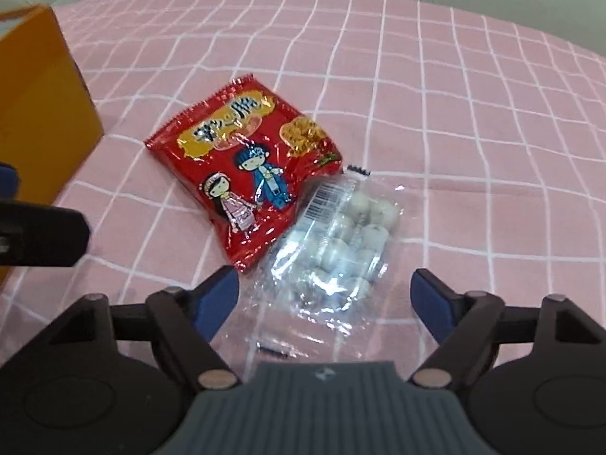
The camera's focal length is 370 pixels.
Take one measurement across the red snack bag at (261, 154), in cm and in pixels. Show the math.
Real size ≈ 7.7 cm
Opposite edges: (198, 202), (310, 119)
Size in the image = sqrt((310 - 198)^2 + (202 - 119)^2) = 139 px
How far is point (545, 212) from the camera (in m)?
0.19
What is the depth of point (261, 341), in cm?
15.4
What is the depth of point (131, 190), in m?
0.21
